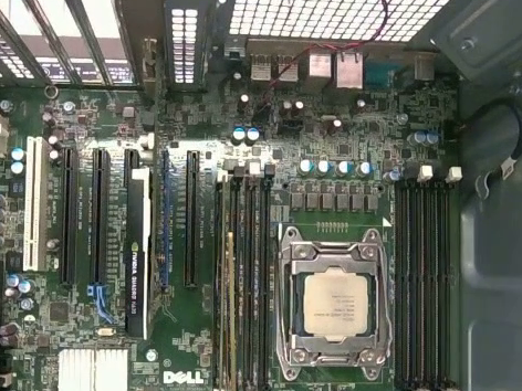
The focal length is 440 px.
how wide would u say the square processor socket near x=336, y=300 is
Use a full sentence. The square processor socket near x=336, y=300 has a width of 4.4 centimetres.
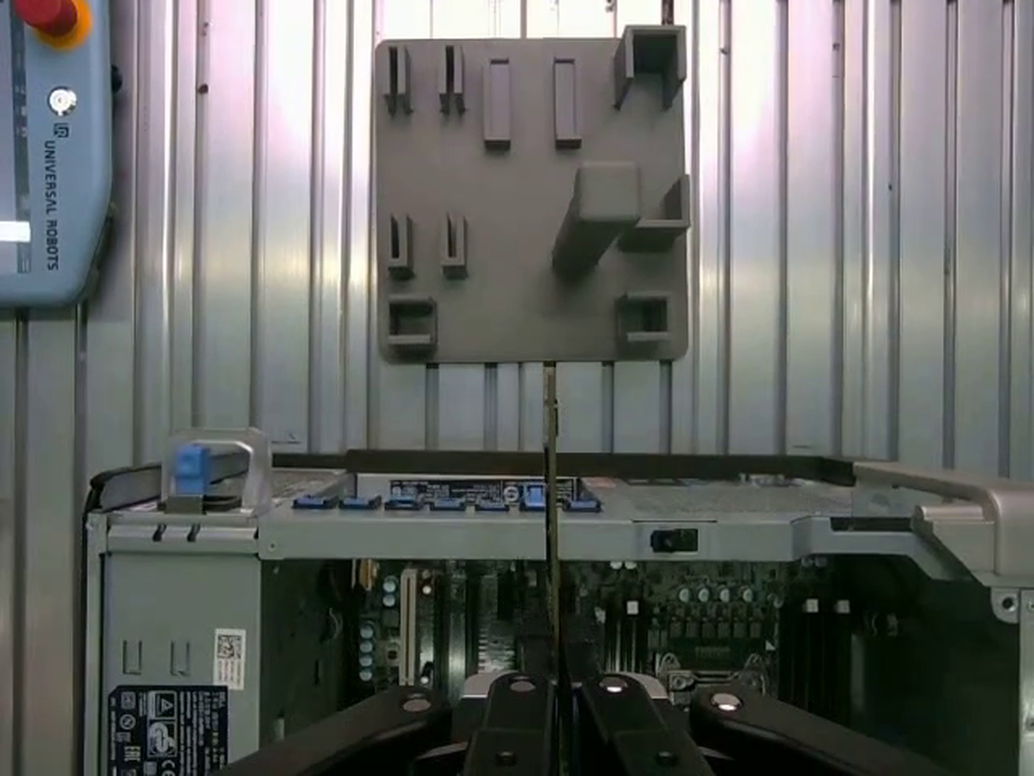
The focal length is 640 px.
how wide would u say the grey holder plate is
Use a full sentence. The grey holder plate has a width of 20.3 centimetres.
